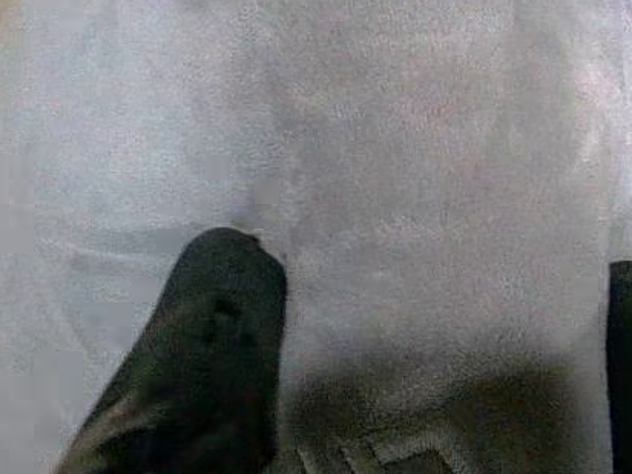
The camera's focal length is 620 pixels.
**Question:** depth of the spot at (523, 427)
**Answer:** 71 mm

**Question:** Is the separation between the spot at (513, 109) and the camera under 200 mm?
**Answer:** yes

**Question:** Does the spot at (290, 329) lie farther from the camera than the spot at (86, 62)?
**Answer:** no

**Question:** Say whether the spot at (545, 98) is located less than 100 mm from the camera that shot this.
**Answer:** yes

